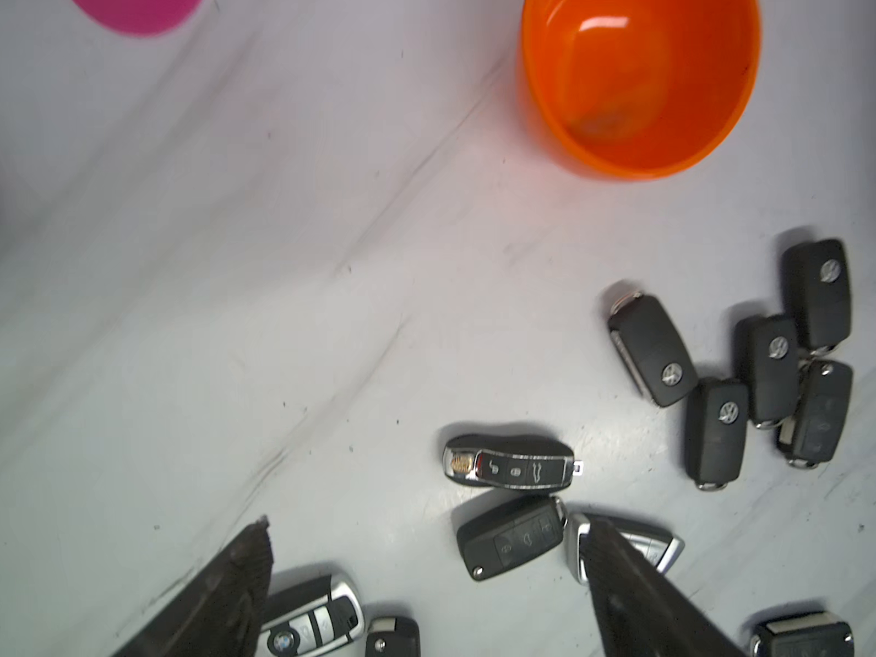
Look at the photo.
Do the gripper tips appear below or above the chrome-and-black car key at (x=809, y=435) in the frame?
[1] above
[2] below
[2]

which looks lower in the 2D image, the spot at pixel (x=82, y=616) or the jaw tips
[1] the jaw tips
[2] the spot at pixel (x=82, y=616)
[2]

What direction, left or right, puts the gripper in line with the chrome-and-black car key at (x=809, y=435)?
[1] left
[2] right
[2]

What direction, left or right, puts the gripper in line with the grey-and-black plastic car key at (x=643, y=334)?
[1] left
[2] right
[2]

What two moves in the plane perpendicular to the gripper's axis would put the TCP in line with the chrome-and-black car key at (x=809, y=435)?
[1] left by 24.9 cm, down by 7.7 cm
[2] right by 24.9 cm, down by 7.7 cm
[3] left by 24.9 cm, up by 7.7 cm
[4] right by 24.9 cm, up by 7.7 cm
[2]

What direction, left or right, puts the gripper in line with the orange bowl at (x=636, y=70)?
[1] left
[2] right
[2]

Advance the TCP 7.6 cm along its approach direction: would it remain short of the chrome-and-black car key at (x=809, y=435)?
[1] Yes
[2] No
[1]

